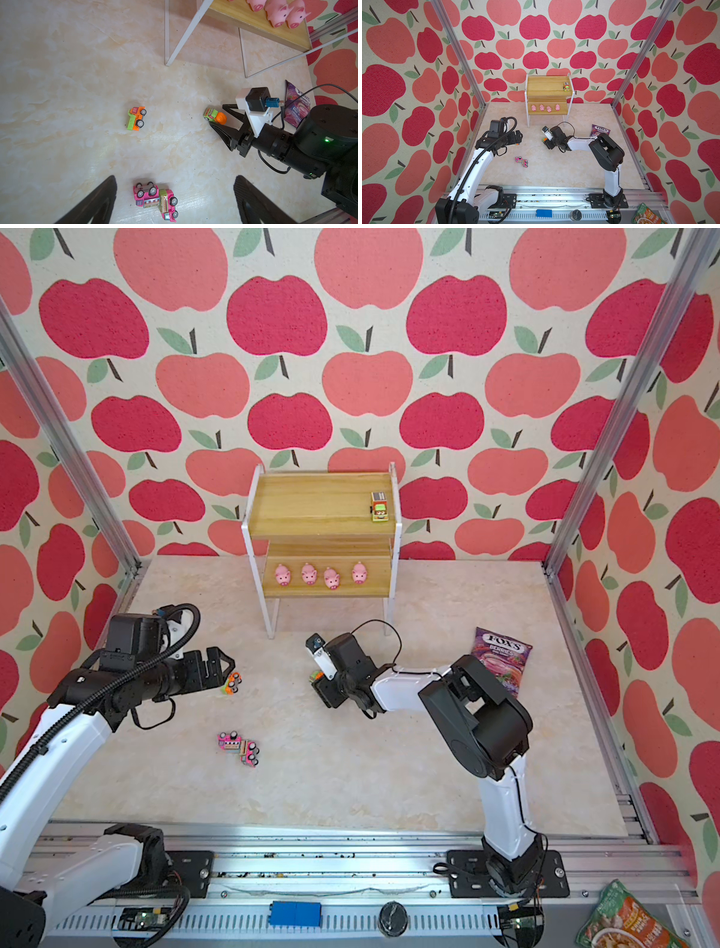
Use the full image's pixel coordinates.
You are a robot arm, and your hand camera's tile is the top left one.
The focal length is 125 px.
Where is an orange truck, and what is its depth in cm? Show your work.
Pixel: (137, 117)
Opposite edges: (136, 130), (137, 107)
Apparent size = √((137 - 136)² + (130 - 107)²) = 23 px
True size ≈ 4.3 cm
Depth = focal length × true size / apparent size = 125 × 4.3 / 23 = 23.4 cm
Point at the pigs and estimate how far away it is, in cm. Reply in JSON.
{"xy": [275, 11], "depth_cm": 21.8}
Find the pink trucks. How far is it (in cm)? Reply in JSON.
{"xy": [154, 197], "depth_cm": 23.5}
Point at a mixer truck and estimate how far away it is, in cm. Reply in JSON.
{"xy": [214, 116], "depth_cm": 31.8}
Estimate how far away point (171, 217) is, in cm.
23.7
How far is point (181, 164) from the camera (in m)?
0.291
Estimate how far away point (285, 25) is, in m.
0.256
